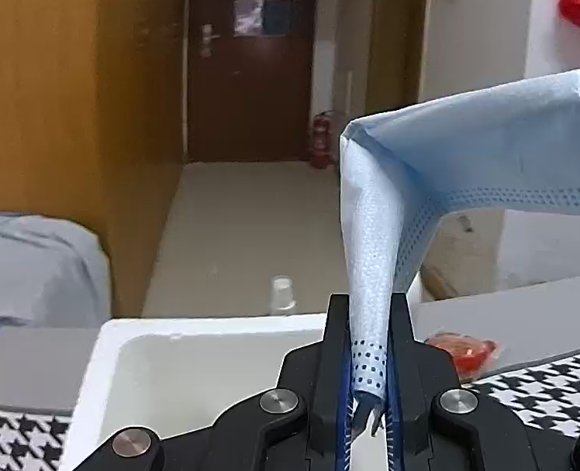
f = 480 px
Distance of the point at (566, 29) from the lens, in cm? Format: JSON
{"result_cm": 120.7}

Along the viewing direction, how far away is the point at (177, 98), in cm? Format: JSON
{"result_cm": 323.7}

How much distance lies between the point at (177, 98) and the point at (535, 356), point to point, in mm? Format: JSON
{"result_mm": 3151}

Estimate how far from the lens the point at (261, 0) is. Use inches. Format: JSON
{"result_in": 135.9}

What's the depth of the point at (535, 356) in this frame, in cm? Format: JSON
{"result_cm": 49.7}

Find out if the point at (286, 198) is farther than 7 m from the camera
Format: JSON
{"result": false}

